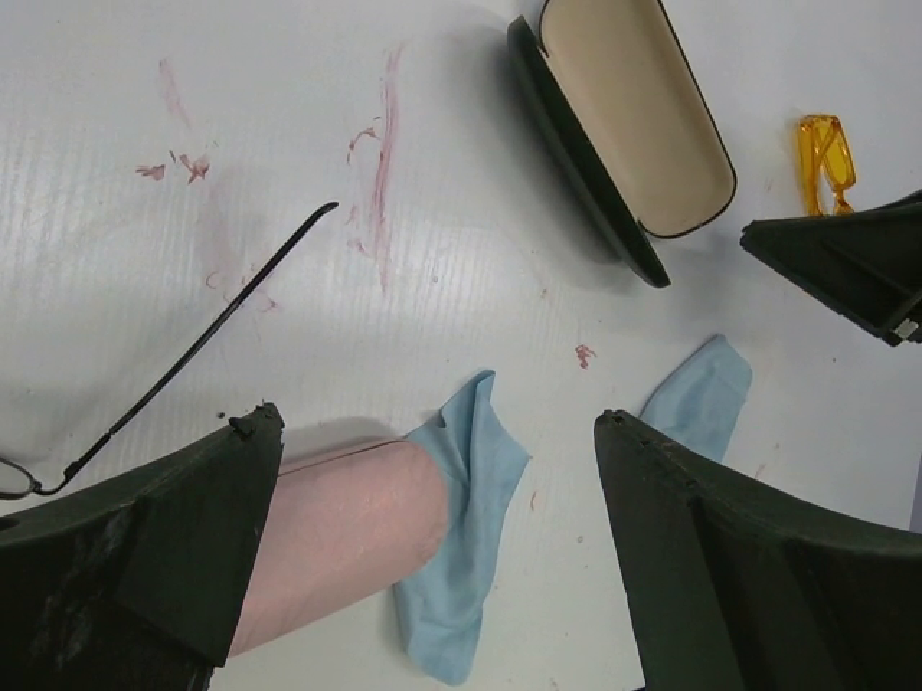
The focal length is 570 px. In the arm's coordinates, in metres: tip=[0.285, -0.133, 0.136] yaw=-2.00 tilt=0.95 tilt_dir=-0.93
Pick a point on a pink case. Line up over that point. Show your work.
Pink case: at (356, 521)
Going straight down, the gripper lands at: (299, 377)
Offset right in the image ≈ 0.011 m
Offset up in the image ≈ -0.058 m
Image right, in the arm's axes = (cos(yaw), sin(yaw)) = (cos(-2.00), sin(-2.00)) = (-0.416, -0.909)
Image up, in the arm's axes = (-sin(yaw), cos(yaw)) = (0.909, -0.416)
Move = offset right · image right + offset up · image up = 0.011 · (-0.416, -0.909) + (-0.058) · (0.909, -0.416) = (-0.057, 0.014) m
Goal = tip + move = (0.285, -0.133) + (-0.057, 0.014) = (0.228, -0.119) m
Length of the move = √((-0.057)² + 0.014²) = 0.059 m
Lined up before moving (within 0.02 m)? 0.059 ≥ 0.02, so no
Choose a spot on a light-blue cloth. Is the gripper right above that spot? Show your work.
Light-blue cloth: at (440, 601)
Going straight down, the gripper lands at: (299, 377)
Offset right in the image ≈ 0.068 m
Offset up in the image ≈ -0.123 m
Image right, in the arm's axes = (cos(yaw), sin(yaw)) = (cos(-2.00), sin(-2.00)) = (-0.416, -0.909)
Image up, in the arm's axes = (-sin(yaw), cos(yaw)) = (0.909, -0.416)
Move = offset right · image right + offset up · image up = 0.068 · (-0.416, -0.909) + (-0.123) · (0.909, -0.416) = (-0.140, -0.011) m
Goal = tip + move = (0.285, -0.133) + (-0.140, -0.011) = (0.145, -0.144) m
Length of the move = √((-0.140)² + (-0.011)²) = 0.140 m
Lined up (within 0.02 m)? 0.140 ≥ 0.02, so no
